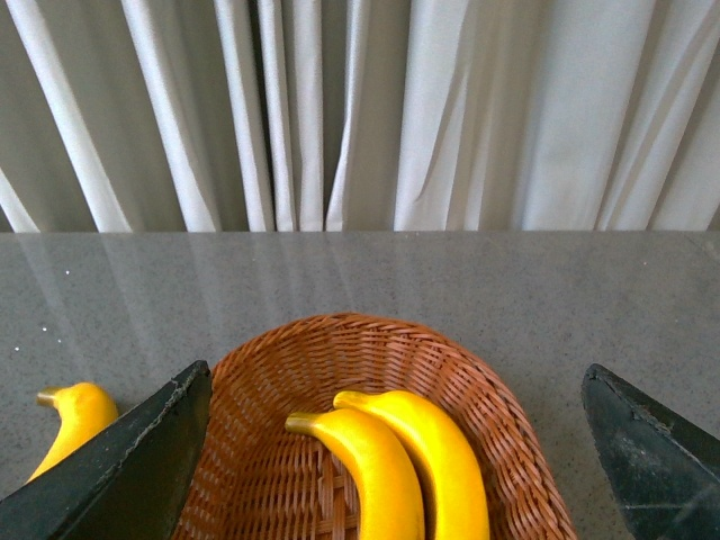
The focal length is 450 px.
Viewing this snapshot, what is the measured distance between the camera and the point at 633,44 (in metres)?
0.47

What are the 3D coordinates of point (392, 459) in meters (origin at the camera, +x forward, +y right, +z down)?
(0.277, 0.020, 0.115)

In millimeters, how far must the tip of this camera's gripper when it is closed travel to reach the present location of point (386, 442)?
207

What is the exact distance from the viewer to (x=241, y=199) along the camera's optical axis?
65.3 centimetres

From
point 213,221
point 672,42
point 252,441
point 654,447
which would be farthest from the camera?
point 213,221

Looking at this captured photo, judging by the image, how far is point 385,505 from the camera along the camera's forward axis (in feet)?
0.83

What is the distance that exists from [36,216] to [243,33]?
0.41m

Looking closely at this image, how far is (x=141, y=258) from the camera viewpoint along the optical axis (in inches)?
23.13

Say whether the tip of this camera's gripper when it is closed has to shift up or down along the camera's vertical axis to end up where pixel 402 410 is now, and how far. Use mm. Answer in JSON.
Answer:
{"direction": "down", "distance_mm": 72}

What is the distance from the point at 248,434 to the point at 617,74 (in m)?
0.53

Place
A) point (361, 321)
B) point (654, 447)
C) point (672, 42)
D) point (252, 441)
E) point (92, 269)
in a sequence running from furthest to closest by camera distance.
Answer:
point (92, 269) > point (672, 42) > point (361, 321) > point (252, 441) > point (654, 447)

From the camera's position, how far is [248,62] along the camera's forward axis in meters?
0.53

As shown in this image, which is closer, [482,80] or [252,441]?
[252,441]

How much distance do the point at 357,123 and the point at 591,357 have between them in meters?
0.36

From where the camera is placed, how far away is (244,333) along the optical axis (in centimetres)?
46.3

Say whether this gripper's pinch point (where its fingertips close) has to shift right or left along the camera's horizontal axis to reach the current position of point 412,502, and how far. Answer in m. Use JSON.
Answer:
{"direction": "right", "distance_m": 0.022}

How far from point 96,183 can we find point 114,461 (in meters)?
0.65

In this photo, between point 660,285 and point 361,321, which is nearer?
point 361,321

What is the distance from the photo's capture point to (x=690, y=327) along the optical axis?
45.8 cm

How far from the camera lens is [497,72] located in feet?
1.68

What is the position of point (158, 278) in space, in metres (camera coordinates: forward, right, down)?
(0.548, -0.248, 0.004)

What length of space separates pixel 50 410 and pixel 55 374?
0.05 meters

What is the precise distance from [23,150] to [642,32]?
77.0 centimetres

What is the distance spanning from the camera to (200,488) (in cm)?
28.6

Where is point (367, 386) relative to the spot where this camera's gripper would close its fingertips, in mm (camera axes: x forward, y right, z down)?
(276, -2, 71)

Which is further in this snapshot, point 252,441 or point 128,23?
point 128,23

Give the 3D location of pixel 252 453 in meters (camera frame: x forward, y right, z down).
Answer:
(0.329, -0.079, 0.132)
